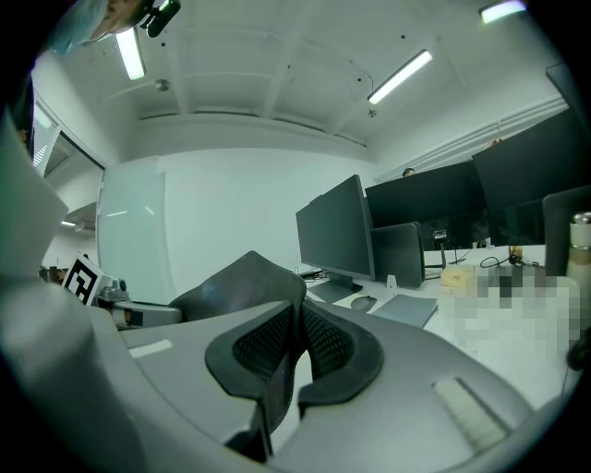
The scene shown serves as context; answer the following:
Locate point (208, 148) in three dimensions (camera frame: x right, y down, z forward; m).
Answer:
(-1.382, -1.347, 1.753)

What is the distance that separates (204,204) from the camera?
1621mm

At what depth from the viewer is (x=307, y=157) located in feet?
7.792

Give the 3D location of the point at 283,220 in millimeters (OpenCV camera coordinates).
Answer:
(-198, -204, 1973)

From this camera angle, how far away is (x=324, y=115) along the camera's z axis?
2.479 m

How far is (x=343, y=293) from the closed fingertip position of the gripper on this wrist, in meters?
0.524

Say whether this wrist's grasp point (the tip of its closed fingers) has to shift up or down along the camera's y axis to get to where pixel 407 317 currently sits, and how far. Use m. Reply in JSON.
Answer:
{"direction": "down", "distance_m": 0.167}

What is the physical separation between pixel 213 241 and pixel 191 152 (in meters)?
1.451

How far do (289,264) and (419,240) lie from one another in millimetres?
1649

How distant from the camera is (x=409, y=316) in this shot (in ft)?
0.916

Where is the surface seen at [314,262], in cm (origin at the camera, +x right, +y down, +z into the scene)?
(8.9, 14.3, 69.2)

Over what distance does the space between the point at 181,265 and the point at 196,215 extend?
0.655 metres

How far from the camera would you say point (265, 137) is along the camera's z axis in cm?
216.3

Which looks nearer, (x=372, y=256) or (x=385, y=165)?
(x=372, y=256)

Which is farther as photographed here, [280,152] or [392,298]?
[280,152]

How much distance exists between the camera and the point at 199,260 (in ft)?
4.900

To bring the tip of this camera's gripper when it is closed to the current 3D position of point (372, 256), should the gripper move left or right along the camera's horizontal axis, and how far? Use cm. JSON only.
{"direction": "right", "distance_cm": 22.5}

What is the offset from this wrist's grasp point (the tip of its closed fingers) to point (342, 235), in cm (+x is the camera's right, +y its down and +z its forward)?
(16.5, -5.1, 36.6)

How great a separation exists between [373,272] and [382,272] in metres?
0.224

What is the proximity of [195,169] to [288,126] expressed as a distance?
1.955m

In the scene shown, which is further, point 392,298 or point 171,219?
point 171,219

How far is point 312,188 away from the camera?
2255 mm

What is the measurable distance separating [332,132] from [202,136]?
273.5cm

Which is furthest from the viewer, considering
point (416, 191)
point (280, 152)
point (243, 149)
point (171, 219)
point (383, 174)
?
point (383, 174)

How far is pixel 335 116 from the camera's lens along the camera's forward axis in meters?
2.520

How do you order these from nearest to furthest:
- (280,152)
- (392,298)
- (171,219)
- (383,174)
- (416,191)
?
(392,298)
(416,191)
(171,219)
(280,152)
(383,174)

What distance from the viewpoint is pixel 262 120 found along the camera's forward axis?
7.260 feet
